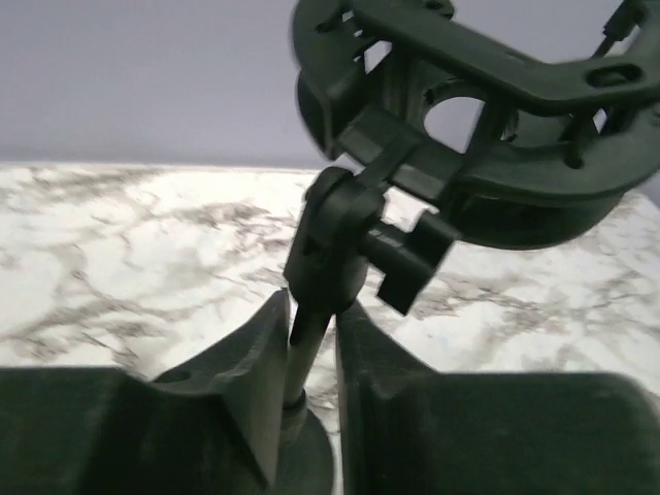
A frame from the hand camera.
Range to the surface at (301, 297), in cm?
=> 11.7 cm.
Range to the surface at (281, 372), in cm?
=> 12.8 cm.
Range to the surface at (255, 157), in cm?
=> 51.9 cm.
Range to the surface at (578, 267), in cm?
=> 53.4 cm.
Range to the surface at (177, 273), in cm?
=> 39.4 cm.
Range to the surface at (574, 322), in cm?
=> 46.7 cm.
